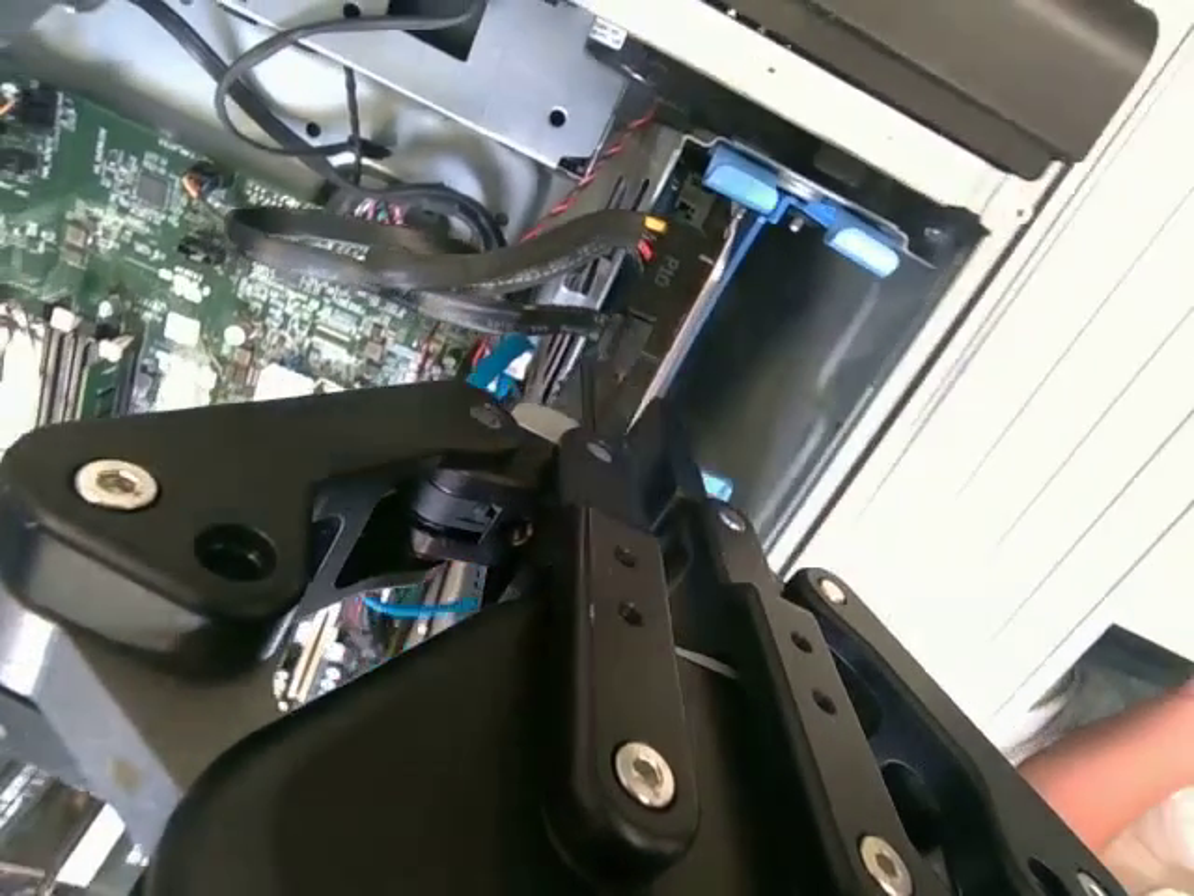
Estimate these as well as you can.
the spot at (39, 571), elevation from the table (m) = 0.27
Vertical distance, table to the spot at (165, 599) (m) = 0.27
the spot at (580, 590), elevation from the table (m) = 0.26
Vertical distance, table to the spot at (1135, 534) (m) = 0.00
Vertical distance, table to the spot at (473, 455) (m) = 0.23
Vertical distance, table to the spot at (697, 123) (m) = 0.14
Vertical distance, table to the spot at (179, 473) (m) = 0.26
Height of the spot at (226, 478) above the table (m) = 0.26
